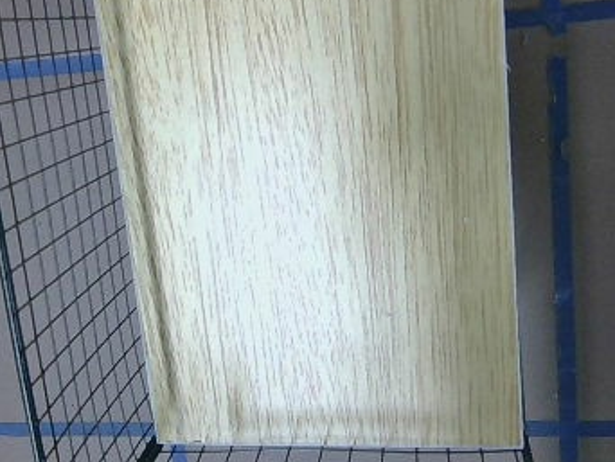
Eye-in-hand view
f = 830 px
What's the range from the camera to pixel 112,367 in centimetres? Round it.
53 cm
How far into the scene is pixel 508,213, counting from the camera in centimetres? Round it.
35 cm
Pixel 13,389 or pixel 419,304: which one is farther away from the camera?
pixel 13,389
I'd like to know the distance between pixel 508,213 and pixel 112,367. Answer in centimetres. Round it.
29 cm
